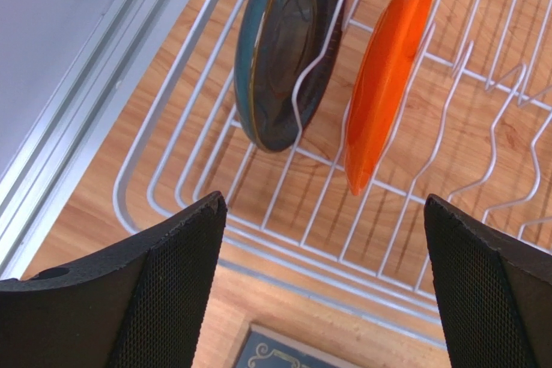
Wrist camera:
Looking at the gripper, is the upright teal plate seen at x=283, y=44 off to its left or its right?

left

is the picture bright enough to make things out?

yes, it's lit well enough to make out the main things clearly.

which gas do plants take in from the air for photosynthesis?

plants take in carbon dioxide for photosynthesis.

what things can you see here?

there's a white wire rack holding a dark teal plate and an orange plate, a wood-look surface, part of a dark item with a swirly pattern, a pale metallic-looking edge and two black gripper fingers.

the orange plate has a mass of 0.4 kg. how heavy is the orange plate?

the orange plate has a mass of 0.4 kg.

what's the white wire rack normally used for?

it's normally used for holding dishes upright while they dry.

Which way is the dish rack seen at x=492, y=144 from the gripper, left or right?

right

